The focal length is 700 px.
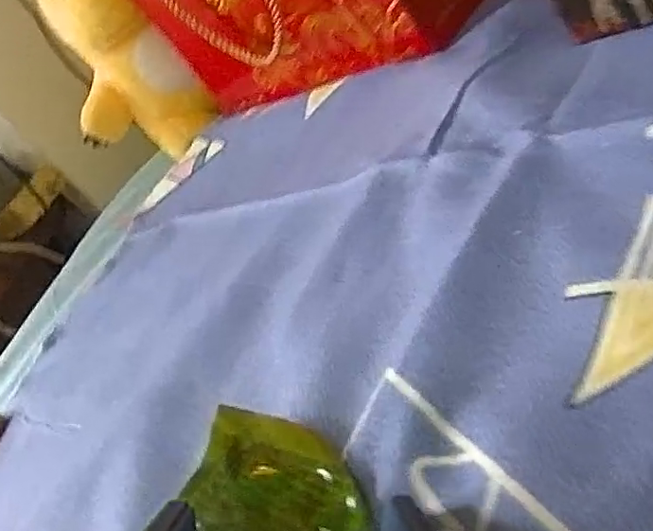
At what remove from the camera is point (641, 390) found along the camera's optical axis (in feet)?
0.46

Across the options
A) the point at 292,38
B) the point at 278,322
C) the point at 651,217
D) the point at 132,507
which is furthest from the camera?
the point at 292,38

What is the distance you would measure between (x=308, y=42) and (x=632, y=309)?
1.067ft

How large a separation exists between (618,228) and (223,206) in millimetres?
259

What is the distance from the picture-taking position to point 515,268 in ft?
0.65

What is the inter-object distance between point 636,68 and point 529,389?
144mm

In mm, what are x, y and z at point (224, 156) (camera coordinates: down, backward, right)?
(-72, -459, -66)

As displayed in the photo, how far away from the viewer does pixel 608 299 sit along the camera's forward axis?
0.544 ft

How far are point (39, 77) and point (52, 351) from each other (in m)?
0.41

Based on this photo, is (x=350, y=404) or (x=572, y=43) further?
(x=572, y=43)

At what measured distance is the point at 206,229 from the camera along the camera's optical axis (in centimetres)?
39.1

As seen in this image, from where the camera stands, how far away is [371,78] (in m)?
0.40

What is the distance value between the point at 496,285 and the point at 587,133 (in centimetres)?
6.4

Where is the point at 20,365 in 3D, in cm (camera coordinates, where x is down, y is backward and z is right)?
(6.7, -46.4, -21.6)

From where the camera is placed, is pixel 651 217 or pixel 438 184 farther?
pixel 438 184

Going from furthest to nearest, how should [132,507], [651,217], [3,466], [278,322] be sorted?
[3,466], [278,322], [132,507], [651,217]

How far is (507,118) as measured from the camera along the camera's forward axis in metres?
0.26

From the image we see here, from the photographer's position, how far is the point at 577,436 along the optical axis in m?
0.14

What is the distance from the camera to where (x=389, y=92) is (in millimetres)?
366

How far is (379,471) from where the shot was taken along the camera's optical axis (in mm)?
170

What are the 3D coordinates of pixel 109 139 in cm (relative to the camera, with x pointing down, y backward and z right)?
(-11.0, -57.6, -18.2)

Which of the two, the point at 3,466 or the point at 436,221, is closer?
the point at 436,221

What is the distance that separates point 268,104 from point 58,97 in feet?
1.18
